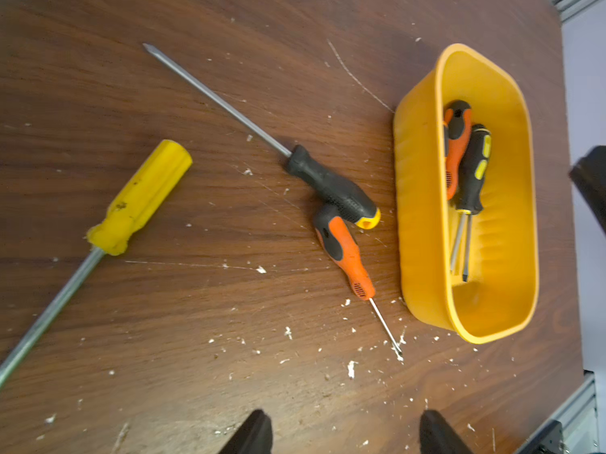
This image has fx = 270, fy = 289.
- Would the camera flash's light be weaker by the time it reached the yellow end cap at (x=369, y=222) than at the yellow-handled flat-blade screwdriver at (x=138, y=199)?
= yes
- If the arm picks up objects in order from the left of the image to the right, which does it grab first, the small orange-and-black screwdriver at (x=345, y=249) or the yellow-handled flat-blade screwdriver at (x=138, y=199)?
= the yellow-handled flat-blade screwdriver
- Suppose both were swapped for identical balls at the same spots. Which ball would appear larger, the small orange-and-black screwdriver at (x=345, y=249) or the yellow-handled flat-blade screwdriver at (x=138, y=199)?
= the yellow-handled flat-blade screwdriver
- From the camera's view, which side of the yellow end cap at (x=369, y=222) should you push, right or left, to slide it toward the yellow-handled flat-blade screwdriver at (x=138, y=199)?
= right
